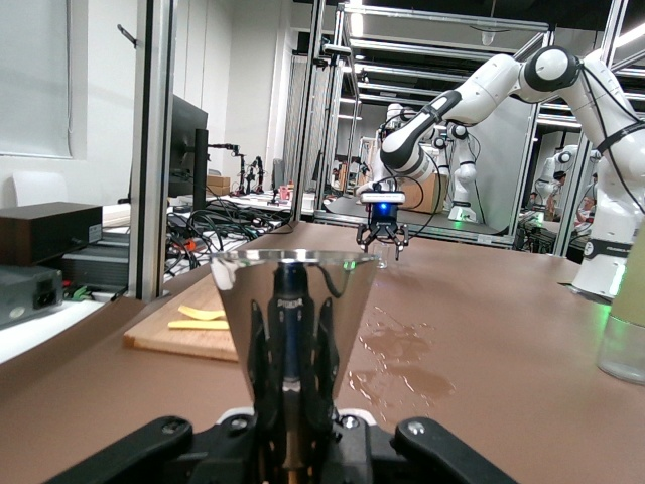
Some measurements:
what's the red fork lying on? no red fork, it's yellow, on a board
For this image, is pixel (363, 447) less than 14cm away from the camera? Yes.
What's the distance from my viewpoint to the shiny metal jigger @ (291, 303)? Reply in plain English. It's 10.2cm away.
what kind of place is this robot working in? a robotics lab or workshop
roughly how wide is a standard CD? about 12 cm
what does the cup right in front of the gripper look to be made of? shiny metal, likely stainless steel
